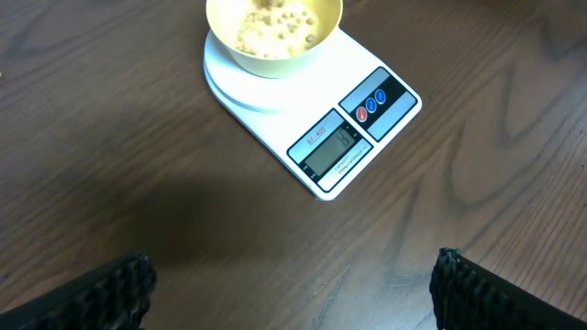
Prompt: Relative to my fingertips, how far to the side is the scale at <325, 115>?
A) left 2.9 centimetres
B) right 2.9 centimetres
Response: B

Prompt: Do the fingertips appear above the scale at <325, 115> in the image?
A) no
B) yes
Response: A

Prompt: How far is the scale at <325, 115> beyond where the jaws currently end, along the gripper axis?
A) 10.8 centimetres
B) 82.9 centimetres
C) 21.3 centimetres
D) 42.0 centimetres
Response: C

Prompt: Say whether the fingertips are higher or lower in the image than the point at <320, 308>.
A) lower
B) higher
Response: B

